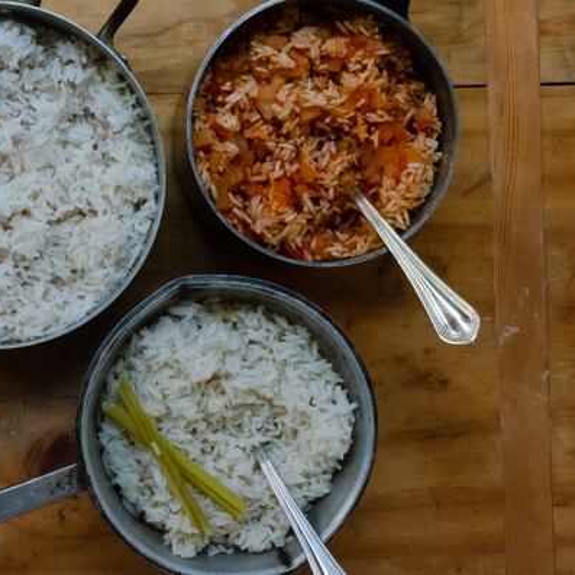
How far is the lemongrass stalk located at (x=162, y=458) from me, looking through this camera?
83.6 centimeters

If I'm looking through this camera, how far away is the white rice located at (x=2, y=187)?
84.1 centimeters

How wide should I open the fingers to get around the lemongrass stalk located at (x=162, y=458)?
0.8 centimeters

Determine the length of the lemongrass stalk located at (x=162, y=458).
10.2 centimeters

